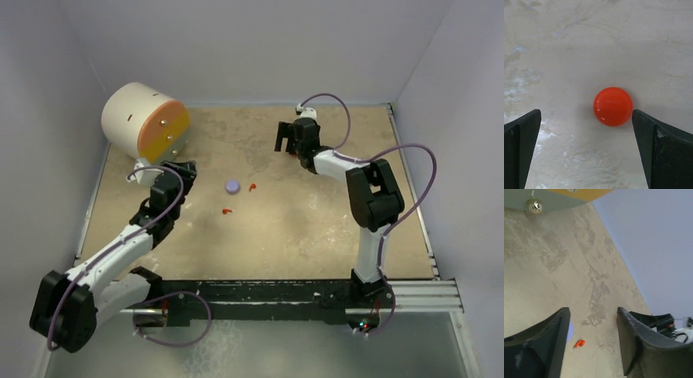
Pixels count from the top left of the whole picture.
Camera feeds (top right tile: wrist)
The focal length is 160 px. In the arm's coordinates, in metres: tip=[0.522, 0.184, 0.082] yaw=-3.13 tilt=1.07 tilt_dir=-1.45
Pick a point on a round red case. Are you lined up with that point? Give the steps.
Round red case: pixel (613, 106)
Going straight down, the gripper lands at: (593, 115)
Offset right in the picture ≈ 0.025 m
Offset up in the picture ≈ 0.010 m
Picture right, in the arm's axes = (cos(yaw), sin(yaw)) = (cos(-3.13), sin(-3.13)) = (-1.000, -0.012)
Picture up, in the arm's axes = (-sin(yaw), cos(yaw)) = (0.012, -1.000)
Move = offset right × picture right + offset up × picture up = 0.025 × (-1.000, -0.012) + 0.010 × (0.012, -1.000) = (-0.025, -0.010) m
New position = tip + move = (0.522, 0.184) + (-0.025, -0.010) = (0.497, 0.174) m
Length of the move = √((-0.025)² + (-0.010)²) = 0.027 m
Lined up (within 0.02 m)? 0.027 ≥ 0.02, so no
